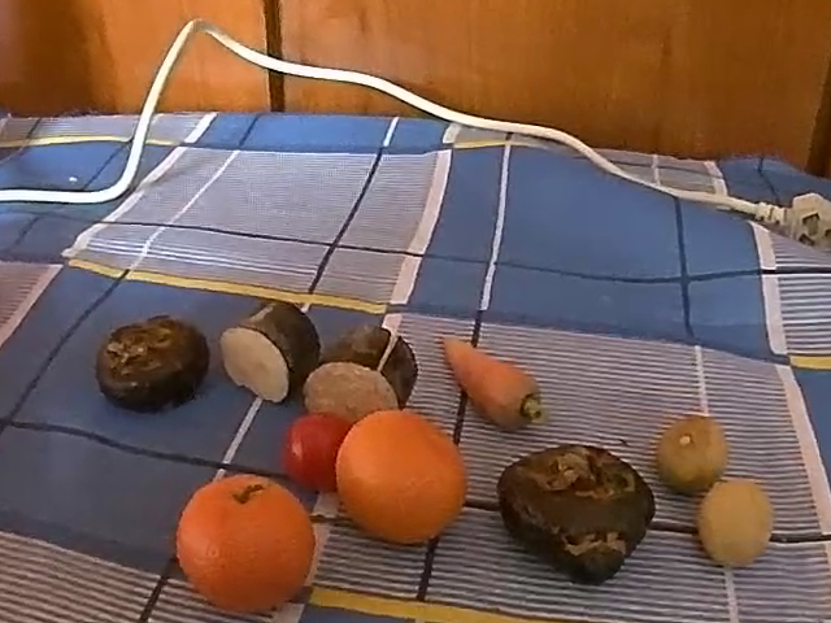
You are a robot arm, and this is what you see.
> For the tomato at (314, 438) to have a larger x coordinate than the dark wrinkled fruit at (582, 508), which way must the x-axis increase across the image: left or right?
Left
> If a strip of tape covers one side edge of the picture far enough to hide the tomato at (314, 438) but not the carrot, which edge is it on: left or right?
Left
